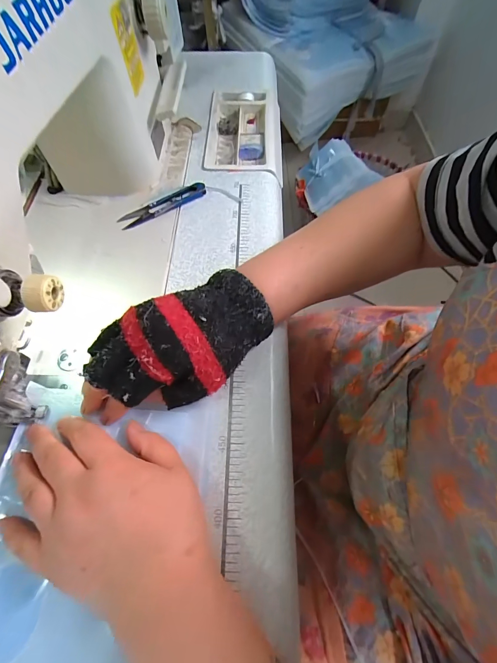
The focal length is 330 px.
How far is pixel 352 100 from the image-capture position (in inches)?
49.51

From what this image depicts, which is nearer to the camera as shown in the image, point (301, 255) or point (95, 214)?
point (301, 255)

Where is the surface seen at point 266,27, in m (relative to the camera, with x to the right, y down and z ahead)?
(0.070, -1.177, 1.272)

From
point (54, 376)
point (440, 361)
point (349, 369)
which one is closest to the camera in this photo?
point (440, 361)

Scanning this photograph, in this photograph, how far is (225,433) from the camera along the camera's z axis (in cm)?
25.7

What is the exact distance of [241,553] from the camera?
219 mm

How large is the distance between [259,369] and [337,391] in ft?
0.672

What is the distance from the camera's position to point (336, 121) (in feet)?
4.658

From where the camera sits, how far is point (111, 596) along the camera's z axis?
0.172 m

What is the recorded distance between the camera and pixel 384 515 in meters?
0.310

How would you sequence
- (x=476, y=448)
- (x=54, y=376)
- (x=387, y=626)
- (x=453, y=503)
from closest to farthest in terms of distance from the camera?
(x=476, y=448), (x=453, y=503), (x=54, y=376), (x=387, y=626)

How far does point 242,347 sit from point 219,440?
7.4 cm

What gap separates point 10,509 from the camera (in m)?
0.227

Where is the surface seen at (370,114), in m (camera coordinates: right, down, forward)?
(0.545, -0.969, 1.462)

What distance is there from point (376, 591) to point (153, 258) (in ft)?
1.331

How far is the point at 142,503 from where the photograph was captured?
19.2 centimetres

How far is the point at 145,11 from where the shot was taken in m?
0.304

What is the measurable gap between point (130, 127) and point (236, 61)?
1.067ft

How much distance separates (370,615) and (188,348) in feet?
1.048

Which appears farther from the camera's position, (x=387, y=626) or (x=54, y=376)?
(x=387, y=626)

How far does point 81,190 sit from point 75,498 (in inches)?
13.31

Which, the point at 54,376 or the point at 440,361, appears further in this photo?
the point at 54,376

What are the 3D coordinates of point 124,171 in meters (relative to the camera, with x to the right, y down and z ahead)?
(-0.138, -0.178, 0.365)
